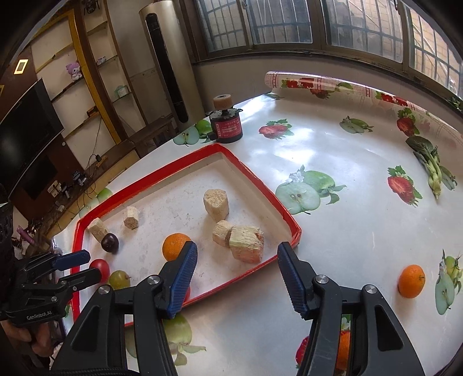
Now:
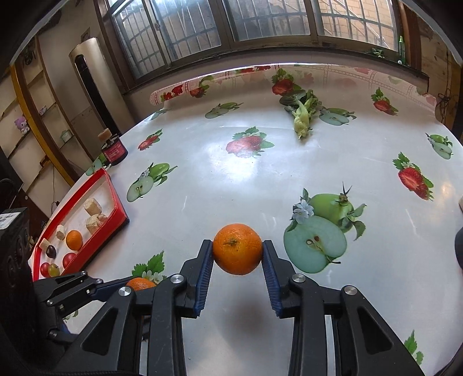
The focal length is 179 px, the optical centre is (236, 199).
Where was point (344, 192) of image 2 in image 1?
[457, 258]
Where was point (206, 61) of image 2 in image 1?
[295, 55]
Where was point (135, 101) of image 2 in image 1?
[203, 74]
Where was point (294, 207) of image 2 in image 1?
[440, 265]
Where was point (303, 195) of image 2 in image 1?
[443, 255]
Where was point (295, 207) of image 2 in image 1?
[440, 264]
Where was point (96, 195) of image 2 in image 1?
[205, 179]
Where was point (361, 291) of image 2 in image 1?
out of view
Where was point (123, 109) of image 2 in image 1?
[190, 79]
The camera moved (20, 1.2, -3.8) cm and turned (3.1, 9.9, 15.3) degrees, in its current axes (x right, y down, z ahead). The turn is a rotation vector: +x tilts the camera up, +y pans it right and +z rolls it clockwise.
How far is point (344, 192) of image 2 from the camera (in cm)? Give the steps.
Same point in image 1: (457, 258)
Lens distortion: too large to triangulate
Estimated depth ≈ 17.2 cm
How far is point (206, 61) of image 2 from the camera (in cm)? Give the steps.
Same point in image 1: (295, 55)
Lens distortion: too large to triangulate
Estimated depth ≈ 102.1 cm
